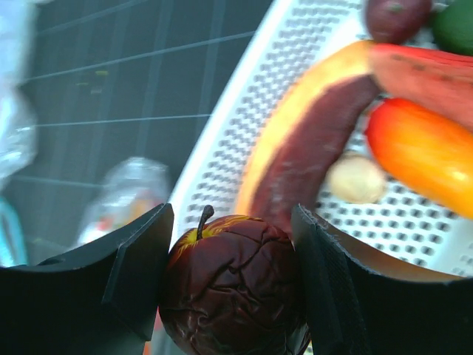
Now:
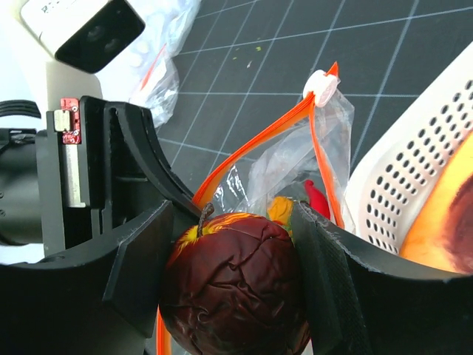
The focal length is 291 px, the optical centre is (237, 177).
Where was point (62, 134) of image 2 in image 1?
out of view
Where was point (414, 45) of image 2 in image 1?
[219, 66]
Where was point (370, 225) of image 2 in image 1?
hidden
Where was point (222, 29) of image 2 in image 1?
[64, 50]
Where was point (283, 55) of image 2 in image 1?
[124, 79]
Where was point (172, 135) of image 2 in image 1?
[43, 173]
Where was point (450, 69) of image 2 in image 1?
[214, 116]
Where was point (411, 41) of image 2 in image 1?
[217, 63]
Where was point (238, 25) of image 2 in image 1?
[79, 46]
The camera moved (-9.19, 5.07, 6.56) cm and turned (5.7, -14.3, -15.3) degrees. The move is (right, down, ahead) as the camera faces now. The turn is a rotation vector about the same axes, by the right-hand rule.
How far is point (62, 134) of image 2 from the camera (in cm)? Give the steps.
Match in image 1: out of view, so can't triangulate
Depth by eye: about 12.5 cm
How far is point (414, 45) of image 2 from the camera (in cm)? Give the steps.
Match in image 1: (219, 66)
Lens distortion: small
With the camera's turn undone = (219, 66) rotated by (-5.7, 14.3, 15.3) degrees = (317, 104)
Disparity in x = 317 - 414 = -97 px
Pixels from centre = 317 - 237 = 80 px
Depth = (focal length * move right - pixels from centre * move ahead) / disparity = (291 * (-9.19) - 80 * 6.56) / (-97) = (-2674.29 - 524.8) / (-97) = -3199.09 / (-97) = 33.0 cm
